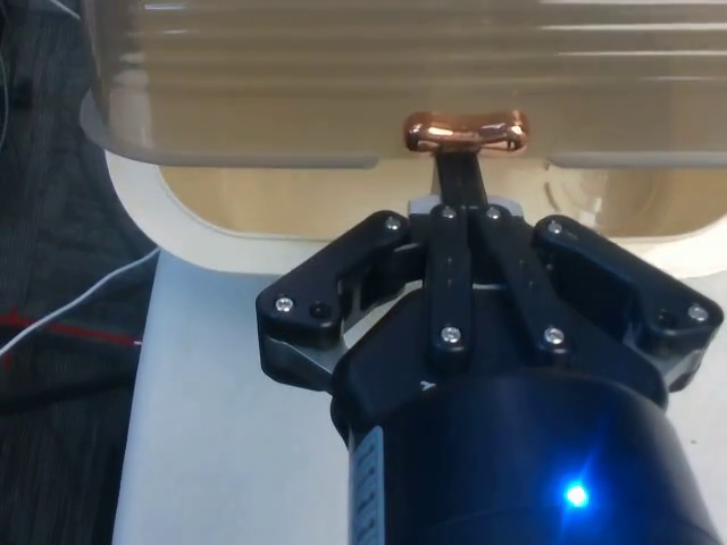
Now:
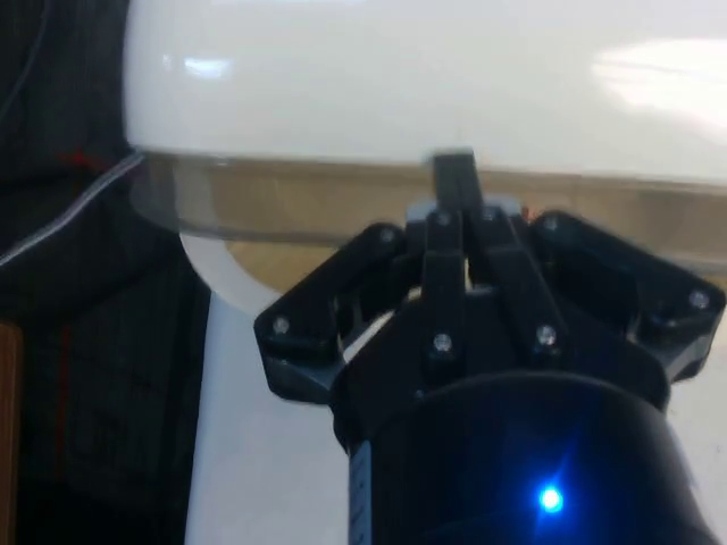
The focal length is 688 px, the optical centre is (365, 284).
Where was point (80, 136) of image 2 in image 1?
[17, 296]
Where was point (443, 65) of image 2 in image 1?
out of view
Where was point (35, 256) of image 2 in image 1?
out of view
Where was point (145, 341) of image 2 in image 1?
[65, 526]
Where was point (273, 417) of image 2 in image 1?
[212, 488]
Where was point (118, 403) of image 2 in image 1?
out of view
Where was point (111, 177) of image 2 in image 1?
[45, 318]
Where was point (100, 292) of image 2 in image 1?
[14, 401]
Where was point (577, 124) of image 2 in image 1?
out of view
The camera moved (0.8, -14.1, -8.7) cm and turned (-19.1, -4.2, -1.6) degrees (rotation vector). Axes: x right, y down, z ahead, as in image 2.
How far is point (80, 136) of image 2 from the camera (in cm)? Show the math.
In image 1: (17, 296)
Lens distortion: small
With the camera's turn undone = (17, 296) rotated by (19.1, 4.2, 1.6) degrees = (65, 53)
Shift in y = 53 - 136 = -83 px
Pixels from centre = 53 - 284 = -231 px
Depth = (focal length * move down - pixels from centre * move ahead) / shift = (688 * (-14.1) - (-231) * (-8.7)) / (-83) = (-9700.8 - 2009.7) / (-83) = -11710.5 / (-83) = 141.1 cm
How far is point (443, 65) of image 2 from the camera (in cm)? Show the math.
In image 1: out of view, so can't triangulate
Depth by eye ~ 24.7 cm
